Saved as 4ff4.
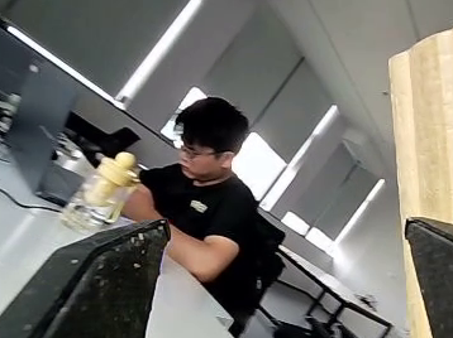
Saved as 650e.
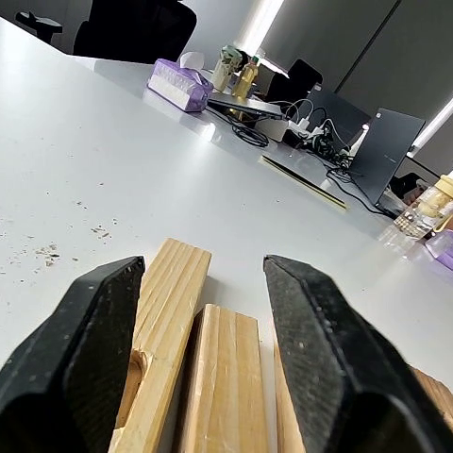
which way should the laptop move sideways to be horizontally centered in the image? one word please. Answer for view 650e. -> Left
